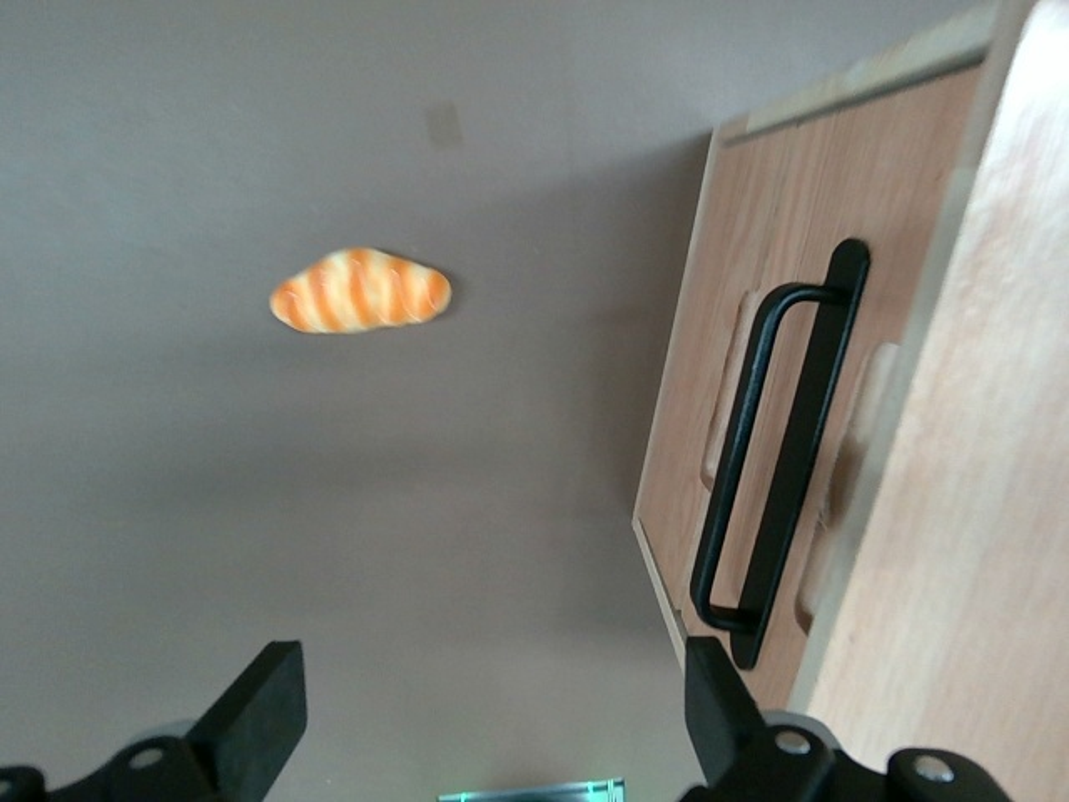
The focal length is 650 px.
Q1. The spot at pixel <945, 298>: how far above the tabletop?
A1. 12.9 inches

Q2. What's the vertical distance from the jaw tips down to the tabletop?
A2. 15.3 inches

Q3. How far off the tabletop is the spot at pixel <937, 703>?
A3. 12.8 inches

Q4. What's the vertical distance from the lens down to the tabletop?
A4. 20.9 inches

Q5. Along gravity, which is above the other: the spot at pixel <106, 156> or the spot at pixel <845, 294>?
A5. the spot at pixel <845, 294>

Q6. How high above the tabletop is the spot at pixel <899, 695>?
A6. 12.8 inches

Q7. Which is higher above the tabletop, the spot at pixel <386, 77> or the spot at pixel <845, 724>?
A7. the spot at pixel <845, 724>

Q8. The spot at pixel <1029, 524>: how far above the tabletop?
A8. 12.8 inches

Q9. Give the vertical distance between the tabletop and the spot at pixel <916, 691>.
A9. 12.8 inches

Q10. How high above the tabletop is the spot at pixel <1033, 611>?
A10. 12.8 inches

